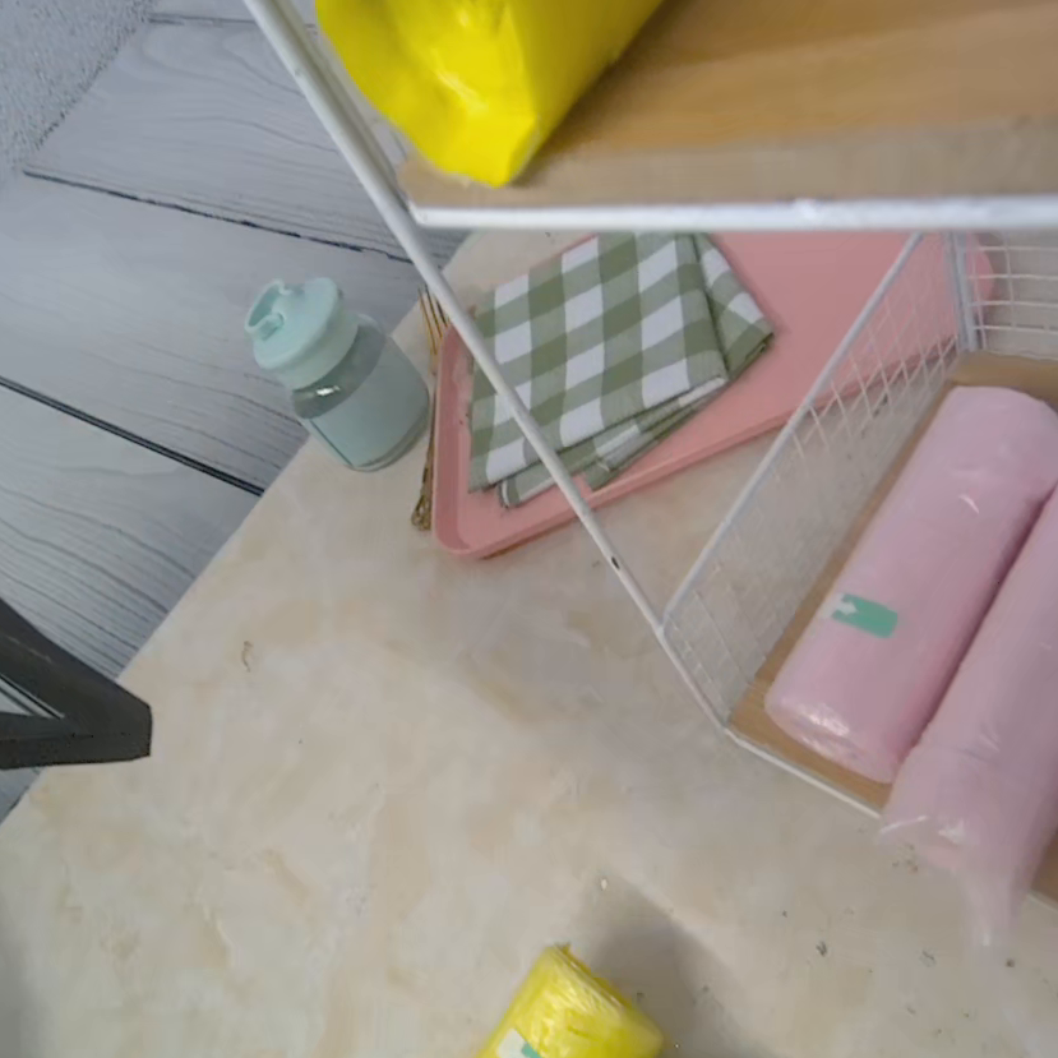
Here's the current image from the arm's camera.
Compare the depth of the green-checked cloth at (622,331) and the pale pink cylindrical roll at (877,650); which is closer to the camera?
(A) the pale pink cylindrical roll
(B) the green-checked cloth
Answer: A
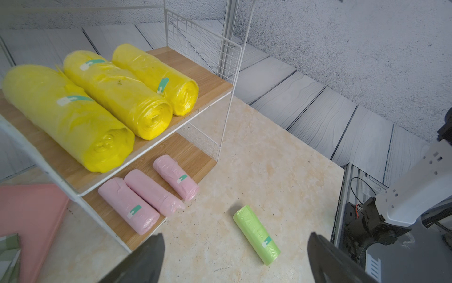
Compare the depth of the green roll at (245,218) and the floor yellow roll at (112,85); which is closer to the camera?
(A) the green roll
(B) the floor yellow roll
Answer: B
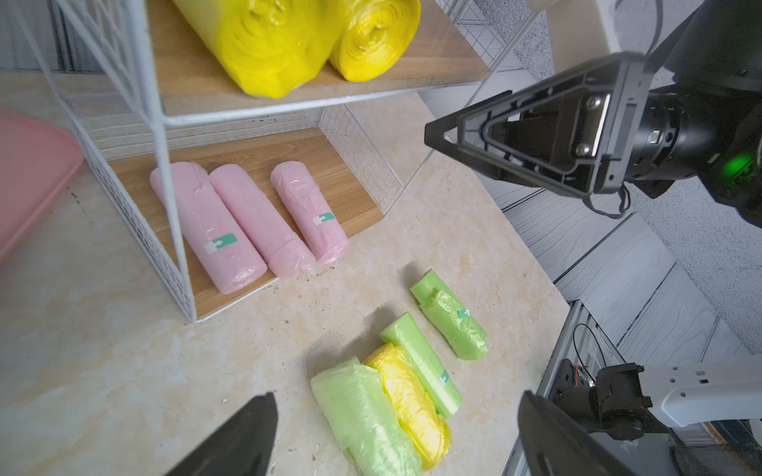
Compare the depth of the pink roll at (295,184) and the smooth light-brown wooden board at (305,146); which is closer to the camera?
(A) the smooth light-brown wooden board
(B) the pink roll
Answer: B
